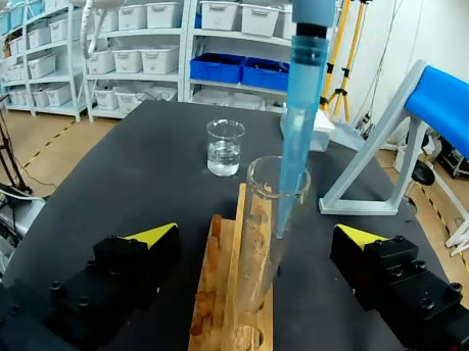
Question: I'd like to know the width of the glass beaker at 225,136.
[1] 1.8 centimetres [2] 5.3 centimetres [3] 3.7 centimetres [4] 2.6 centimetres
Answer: 2

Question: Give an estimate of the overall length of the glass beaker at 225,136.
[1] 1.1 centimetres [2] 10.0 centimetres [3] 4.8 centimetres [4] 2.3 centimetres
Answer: 2

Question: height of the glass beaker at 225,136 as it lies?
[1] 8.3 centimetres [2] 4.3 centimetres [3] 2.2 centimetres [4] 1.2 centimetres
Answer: 1

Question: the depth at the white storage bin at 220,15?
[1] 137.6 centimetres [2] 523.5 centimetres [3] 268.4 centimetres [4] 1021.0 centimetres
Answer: 1

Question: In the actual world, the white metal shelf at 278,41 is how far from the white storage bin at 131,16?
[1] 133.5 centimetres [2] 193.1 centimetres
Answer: 1

